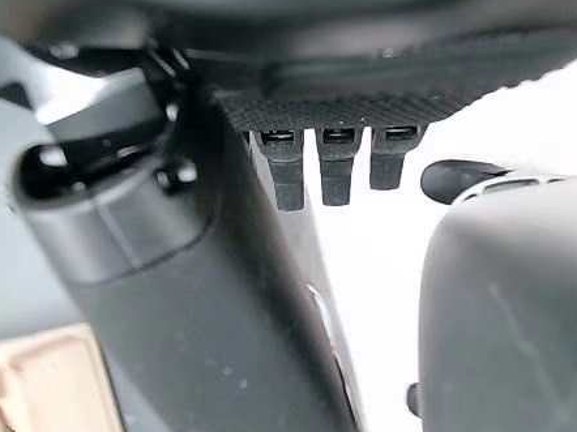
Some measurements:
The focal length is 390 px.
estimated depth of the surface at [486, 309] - 2.5 in
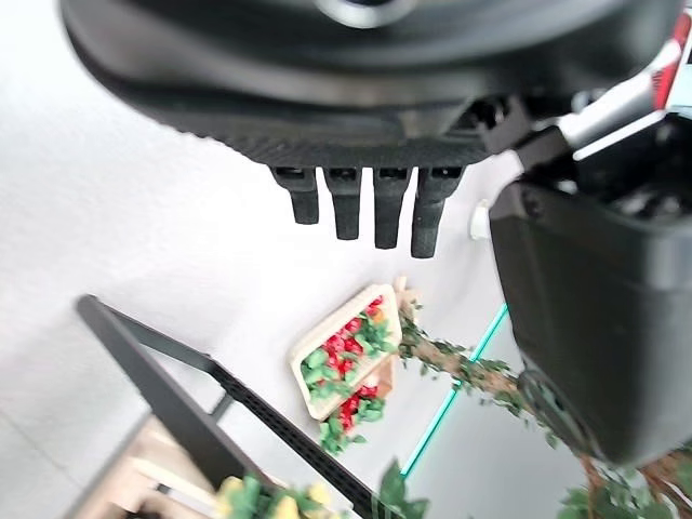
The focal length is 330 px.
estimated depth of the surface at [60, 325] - 24.2 in
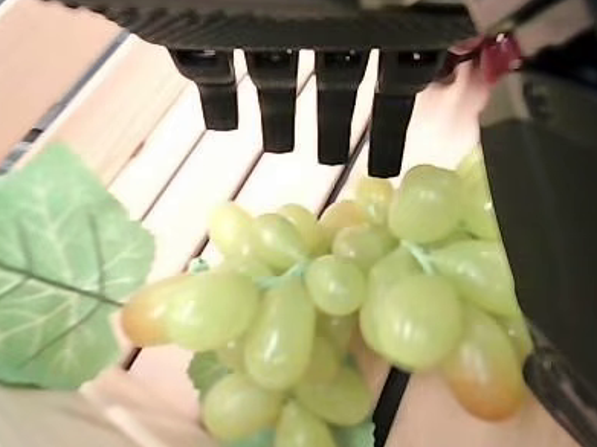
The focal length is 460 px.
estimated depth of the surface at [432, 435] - 5.7 in
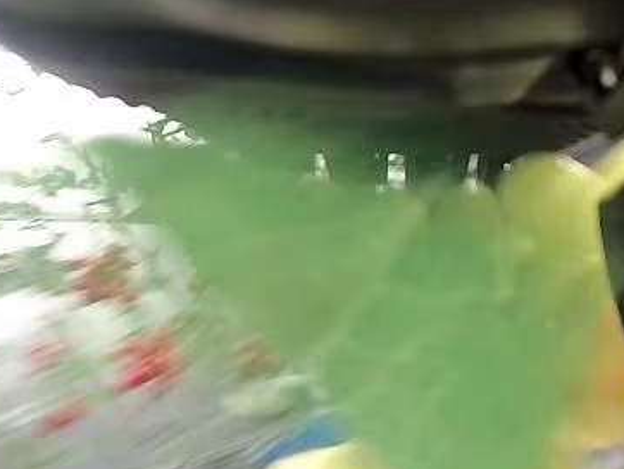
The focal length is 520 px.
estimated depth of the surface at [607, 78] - 2.2 in
